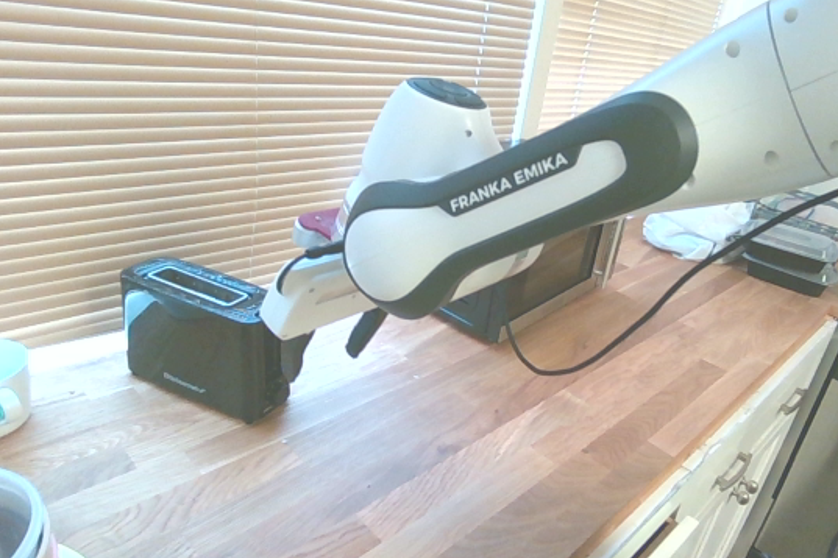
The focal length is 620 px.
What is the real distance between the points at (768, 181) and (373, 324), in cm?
45.3
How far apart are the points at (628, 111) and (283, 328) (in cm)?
35.9
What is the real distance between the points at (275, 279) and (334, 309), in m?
0.067
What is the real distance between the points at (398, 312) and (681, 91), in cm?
23.2
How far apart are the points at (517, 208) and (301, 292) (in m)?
0.243
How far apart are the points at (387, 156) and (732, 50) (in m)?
0.272
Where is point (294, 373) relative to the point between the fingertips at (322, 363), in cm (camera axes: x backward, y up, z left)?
5.2, -0.3, 1.6
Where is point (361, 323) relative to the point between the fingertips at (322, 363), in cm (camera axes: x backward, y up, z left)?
-0.8, 4.5, -4.2
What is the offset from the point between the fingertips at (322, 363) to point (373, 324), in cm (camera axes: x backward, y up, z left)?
0.3, 4.4, -5.8
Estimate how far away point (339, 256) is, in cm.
56.2
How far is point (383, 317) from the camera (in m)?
0.694
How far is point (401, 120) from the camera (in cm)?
49.3
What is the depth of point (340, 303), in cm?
59.2
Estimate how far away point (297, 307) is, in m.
0.544
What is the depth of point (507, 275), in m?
0.502
